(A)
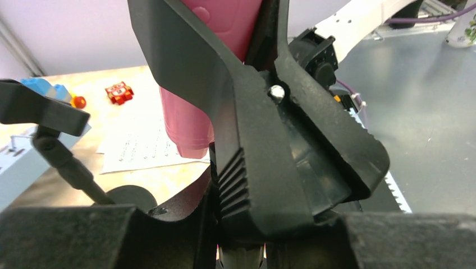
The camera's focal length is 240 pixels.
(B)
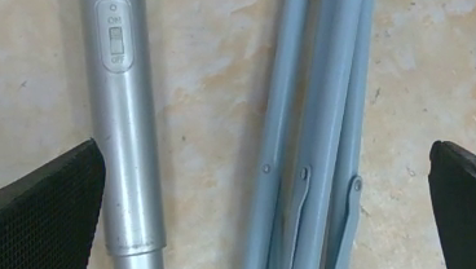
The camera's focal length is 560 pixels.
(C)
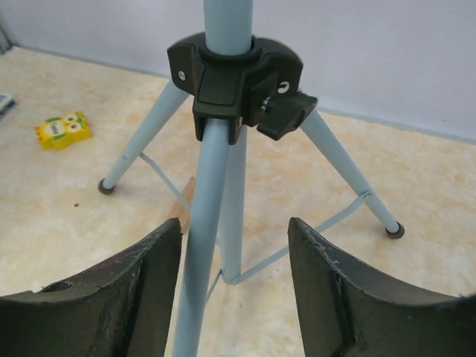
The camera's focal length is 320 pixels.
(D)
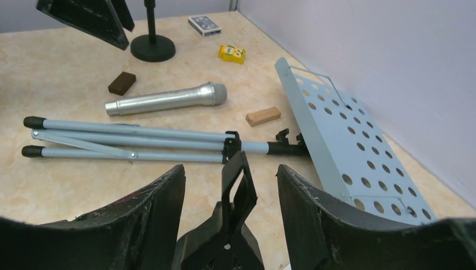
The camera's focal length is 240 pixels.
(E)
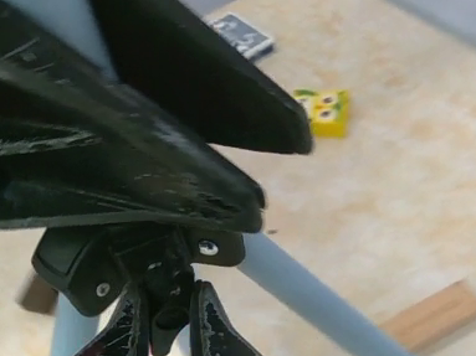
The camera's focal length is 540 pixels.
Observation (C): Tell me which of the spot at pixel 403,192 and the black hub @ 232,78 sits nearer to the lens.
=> The black hub @ 232,78, I think.
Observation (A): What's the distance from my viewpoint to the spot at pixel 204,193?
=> 88 mm.
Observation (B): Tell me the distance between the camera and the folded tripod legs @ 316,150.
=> It's 280 mm away.
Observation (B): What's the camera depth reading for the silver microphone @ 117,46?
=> It's roughly 280 mm from the lens.
